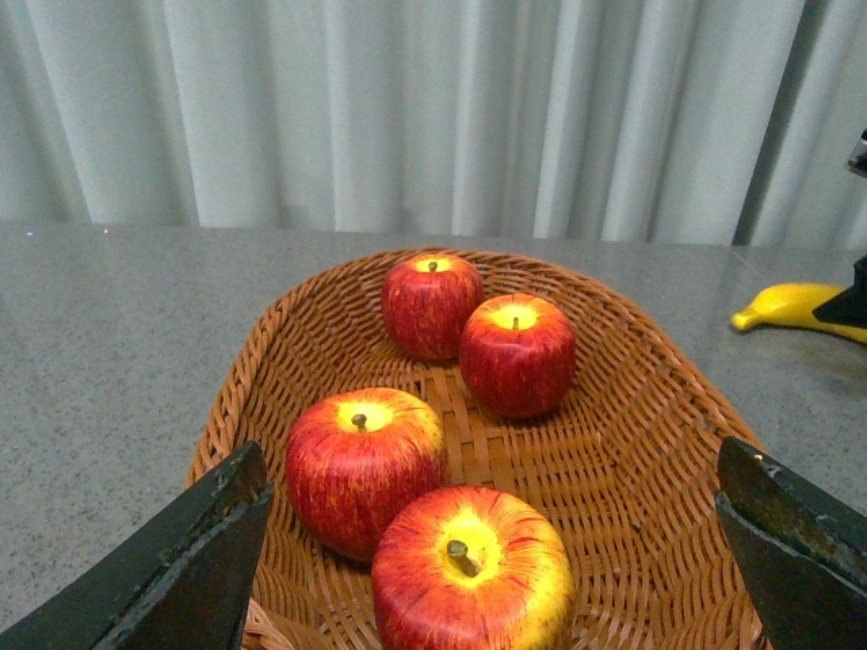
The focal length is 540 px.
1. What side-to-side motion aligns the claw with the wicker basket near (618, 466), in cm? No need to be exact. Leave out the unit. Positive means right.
9
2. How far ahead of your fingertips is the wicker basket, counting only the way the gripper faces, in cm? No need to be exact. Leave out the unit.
14
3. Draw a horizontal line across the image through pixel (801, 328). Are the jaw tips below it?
yes
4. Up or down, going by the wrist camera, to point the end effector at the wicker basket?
down
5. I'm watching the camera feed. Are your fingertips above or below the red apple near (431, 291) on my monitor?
below
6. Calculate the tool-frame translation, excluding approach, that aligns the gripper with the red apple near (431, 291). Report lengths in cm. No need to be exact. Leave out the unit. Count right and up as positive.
(-1, -8)
